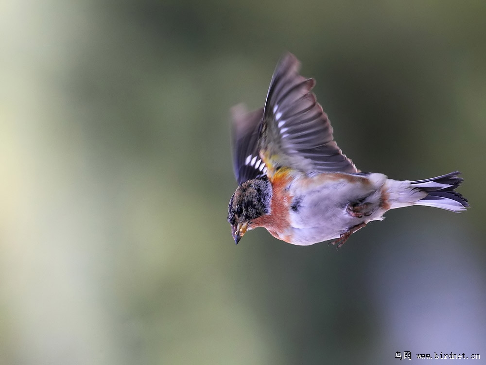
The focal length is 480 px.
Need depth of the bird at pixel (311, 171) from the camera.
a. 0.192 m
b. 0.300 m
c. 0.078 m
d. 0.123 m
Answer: b
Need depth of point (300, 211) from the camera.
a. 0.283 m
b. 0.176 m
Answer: a
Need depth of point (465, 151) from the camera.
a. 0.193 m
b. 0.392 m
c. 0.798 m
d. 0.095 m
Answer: b
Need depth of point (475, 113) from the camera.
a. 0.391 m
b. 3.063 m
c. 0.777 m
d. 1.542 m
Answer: a
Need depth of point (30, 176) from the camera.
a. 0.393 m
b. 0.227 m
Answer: a
